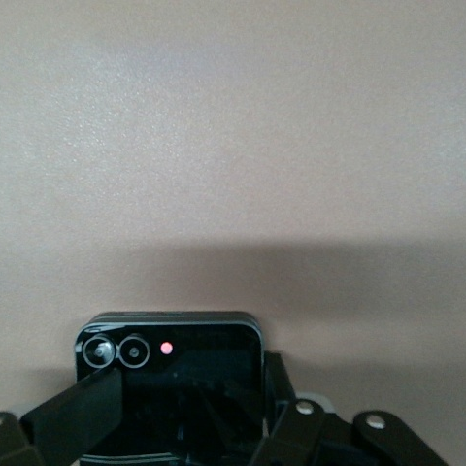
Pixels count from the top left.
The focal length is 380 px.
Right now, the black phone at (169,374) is 0.024 metres from the gripper tips.
